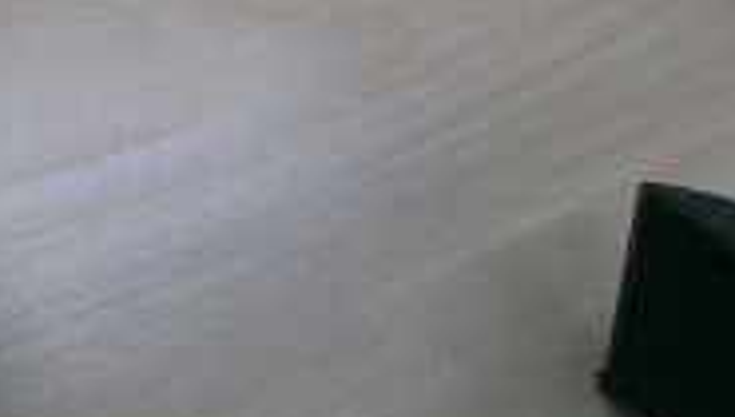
Question: Could you estimate how far the surface at (17, 93) is from the camera in inches? Answer in a sentence.
Answer: The distance from the camera to the surface at (17, 93) is 4.3 in.

Question: Find the distance between the surface at (657, 101) and the surface at (609, 168). Report lengths in inches. Answer in a sentence.
Answer: The straight-line distance between the surface at (657, 101) and the surface at (609, 168) is 0.5 in.

Question: The surface at (57, 168) and the surface at (423, 299): distance in inches? Answer in a sentence.
Answer: The actual distance between the surface at (57, 168) and the surface at (423, 299) is close to 1.9 in.

Question: For this image, determine the depth of the surface at (609, 168). Report lengths in inches. Tell me briefly.
Answer: The surface at (609, 168) sits 4.8 in from the camera.

Question: For this image, determine the depth of the surface at (582, 339). Report lengths in inches. Answer in a sentence.
Answer: The estimated depth of the surface at (582, 339) from the camera is 4.3 in.

